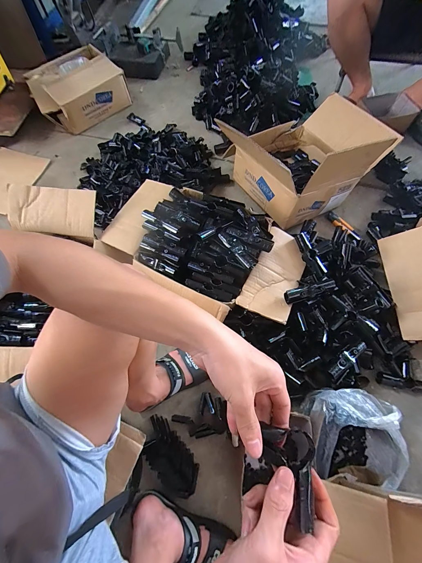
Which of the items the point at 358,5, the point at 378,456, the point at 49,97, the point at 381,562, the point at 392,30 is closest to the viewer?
the point at 381,562

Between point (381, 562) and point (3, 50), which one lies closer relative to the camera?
point (381, 562)

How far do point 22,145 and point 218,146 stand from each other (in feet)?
2.845

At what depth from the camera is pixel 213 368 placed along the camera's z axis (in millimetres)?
245

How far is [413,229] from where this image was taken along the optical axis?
2.302 feet

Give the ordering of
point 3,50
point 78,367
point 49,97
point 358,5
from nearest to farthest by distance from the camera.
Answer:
1. point 78,367
2. point 358,5
3. point 49,97
4. point 3,50

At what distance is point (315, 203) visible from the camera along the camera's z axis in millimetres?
772

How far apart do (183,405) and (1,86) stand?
1.580m

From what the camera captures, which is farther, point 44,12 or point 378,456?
point 44,12

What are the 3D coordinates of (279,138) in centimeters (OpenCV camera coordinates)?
(25.1, -51.9, 89.4)

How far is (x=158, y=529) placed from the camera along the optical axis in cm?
48.7

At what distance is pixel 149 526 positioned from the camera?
1.620 ft

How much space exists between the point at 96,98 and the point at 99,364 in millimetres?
1168

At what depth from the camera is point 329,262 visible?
2.357 ft

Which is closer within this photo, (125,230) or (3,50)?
(125,230)

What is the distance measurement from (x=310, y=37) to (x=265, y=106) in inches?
25.86

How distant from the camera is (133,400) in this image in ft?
1.842

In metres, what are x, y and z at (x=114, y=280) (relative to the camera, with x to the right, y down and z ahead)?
(-0.100, -0.001, 0.254)

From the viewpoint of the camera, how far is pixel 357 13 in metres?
0.776

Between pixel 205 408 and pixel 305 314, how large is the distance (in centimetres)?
35.5

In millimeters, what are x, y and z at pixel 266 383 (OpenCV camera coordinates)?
(60, 109, 262)

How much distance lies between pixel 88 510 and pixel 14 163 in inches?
51.92

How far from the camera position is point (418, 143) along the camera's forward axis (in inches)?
39.91
